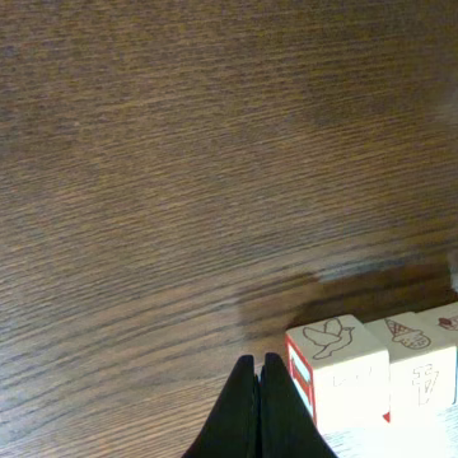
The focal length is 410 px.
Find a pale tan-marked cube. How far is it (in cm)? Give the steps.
Position in the image: (421, 349)
Edge pixels: (404, 313), (430, 411)
Size in the image = √((430 - 404)² + (411 - 313)²) = 101 px
Physical size ≈ 4.1 cm
Depth = focal length · physical size / size in the image = 410 · 4.1 / 101 = 16.6 cm
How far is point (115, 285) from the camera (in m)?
0.148
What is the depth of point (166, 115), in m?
0.138
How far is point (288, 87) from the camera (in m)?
0.148
